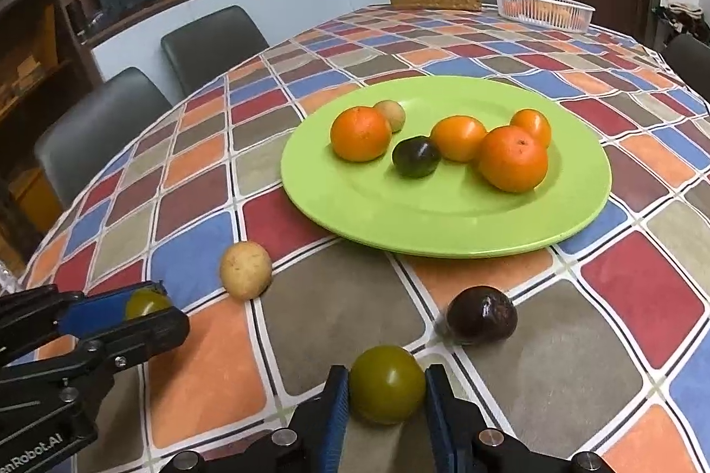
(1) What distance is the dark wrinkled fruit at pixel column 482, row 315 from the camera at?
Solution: Seen from the camera, the dark wrinkled fruit at pixel column 482, row 315 lies at a depth of 122 millimetres.
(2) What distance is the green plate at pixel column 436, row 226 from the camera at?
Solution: Seen from the camera, the green plate at pixel column 436, row 226 lies at a depth of 158 millimetres.
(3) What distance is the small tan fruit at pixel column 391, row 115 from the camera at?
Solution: Seen from the camera, the small tan fruit at pixel column 391, row 115 lies at a depth of 216 millimetres.
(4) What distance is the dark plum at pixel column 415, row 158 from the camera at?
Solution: Seen from the camera, the dark plum at pixel column 415, row 158 lies at a depth of 183 millimetres.
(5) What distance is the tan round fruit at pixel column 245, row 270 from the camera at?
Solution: Seen from the camera, the tan round fruit at pixel column 245, row 270 lies at a depth of 148 millimetres.
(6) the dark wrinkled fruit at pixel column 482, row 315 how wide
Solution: The real-world width of the dark wrinkled fruit at pixel column 482, row 315 is close to 30 millimetres.
